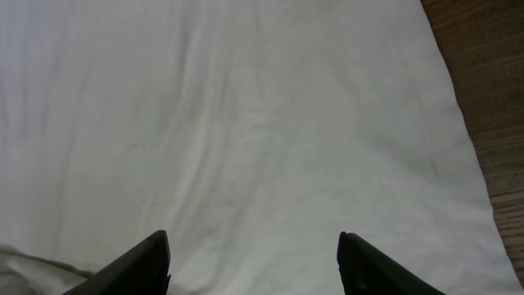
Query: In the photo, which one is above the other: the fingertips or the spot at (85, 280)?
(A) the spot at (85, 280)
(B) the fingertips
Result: B
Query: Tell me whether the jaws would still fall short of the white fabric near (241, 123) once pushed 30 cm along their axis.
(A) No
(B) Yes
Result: A
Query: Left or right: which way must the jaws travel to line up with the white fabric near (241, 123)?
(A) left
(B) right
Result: A
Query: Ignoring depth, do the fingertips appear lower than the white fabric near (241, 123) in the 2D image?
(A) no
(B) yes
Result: B
